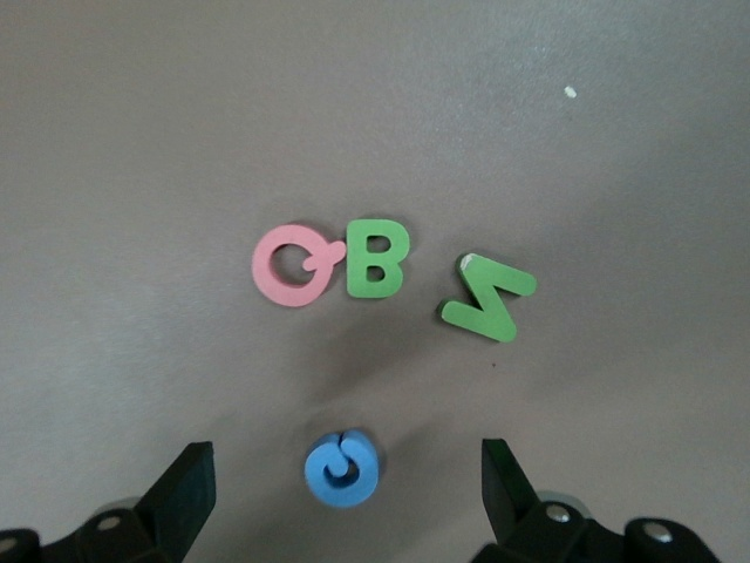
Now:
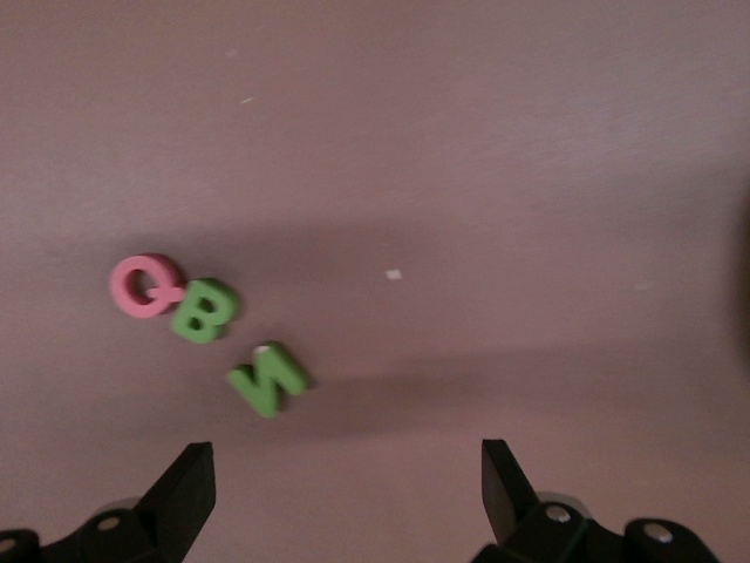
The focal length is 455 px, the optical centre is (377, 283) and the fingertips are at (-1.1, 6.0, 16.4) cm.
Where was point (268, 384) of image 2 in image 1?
[494, 295]
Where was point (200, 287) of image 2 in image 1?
[360, 226]
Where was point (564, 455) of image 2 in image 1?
out of view
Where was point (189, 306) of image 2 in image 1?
[358, 256]
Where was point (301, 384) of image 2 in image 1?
[532, 275]
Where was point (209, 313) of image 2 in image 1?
[385, 252]
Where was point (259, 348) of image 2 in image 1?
[462, 261]
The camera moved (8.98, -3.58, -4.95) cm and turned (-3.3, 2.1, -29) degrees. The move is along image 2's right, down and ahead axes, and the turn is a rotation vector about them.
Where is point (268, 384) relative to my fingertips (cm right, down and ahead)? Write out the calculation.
Match in image 1: (494, 295)
Lens distortion: small
Corrected for the turn = (494, 295) rotated by (3.3, -2.1, 29) degrees = (463, 320)
Parallax in x = 463 - 268 = 195 px
Pixels from centre = 463 - 377 = 86 px
Depth = (focal length * move right - pixels from centre * move ahead) / parallax = (455 * 8.98 - 86 * (-4.95)) / 195 = (4085.9 - (-425.7)) / 195 = 4511.6 / 195 = 23.1 cm
Right of the camera = (x - centre x) * depth / focal length = (268 - 377) * 23.1 / 455 = -5.5 cm
Down from the camera = (y - centre y) * depth / focal length = (384 - 283) * 23.1 / 455 = 5.1 cm
Offset = (right, down, depth) - fingertips = (-5.5, 5.1, 23.1) - (-1.1, 6.0, 16.4) = (-4.4, -0.9, 6.7) cm
Between the fingers? no
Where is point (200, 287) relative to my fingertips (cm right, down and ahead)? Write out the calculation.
Match in image 1: (360, 226)
Lens distortion: small
Corrected for the turn = (360, 226) rotated by (3.3, -2.1, 29) degrees = (380, 195)
Parallax in x = 380 - 200 = 180 px
Pixels from centre = 380 - 377 = 3 px
Depth = (focal length * move right - pixels from centre * move ahead) / parallax = (455 * 8.98 - 3 * (-4.95)) / 180 = (4085.9 - (-14.85)) / 180 = 4100.75 / 180 = 22.8 cm
Right of the camera = (x - centre x) * depth / focal length = (200 - 377) * 22.8 / 455 = -8.9 cm
Down from the camera = (y - centre y) * depth / focal length = (287 - 283) * 22.8 / 455 = 0.2 cm
Offset = (right, down, depth) - fingertips = (-8.9, 0.2, 22.8) - (-1.1, 6.0, 16.4) = (-7.8, -5.8, 6.4) cm
Between the fingers? no
